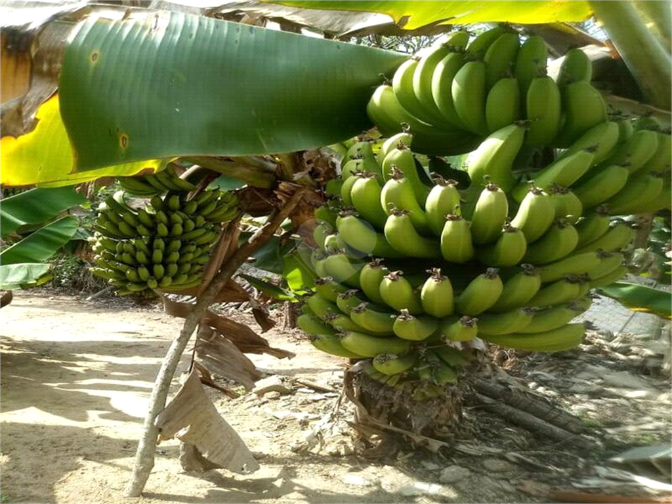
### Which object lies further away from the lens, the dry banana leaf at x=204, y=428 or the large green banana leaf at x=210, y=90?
the dry banana leaf

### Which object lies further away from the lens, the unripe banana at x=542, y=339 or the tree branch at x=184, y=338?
the tree branch

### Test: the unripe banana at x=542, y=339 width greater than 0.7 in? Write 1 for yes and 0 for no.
1

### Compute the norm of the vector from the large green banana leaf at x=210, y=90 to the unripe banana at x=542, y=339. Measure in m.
0.621 m

